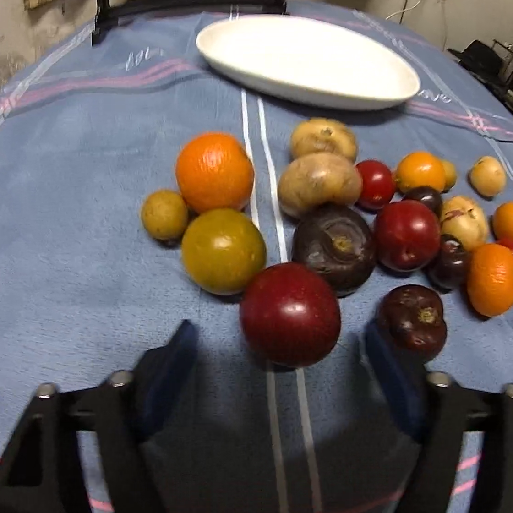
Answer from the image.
Which way should I push the dark purple fruit @ <413, 319> to get it closer to the red plum: right or left, from the camera's view?
left
Suppose the robot picks up the dark purple fruit @ <413, 319>, then the red plum. Which way does its hand move between the picks, left or right?
left
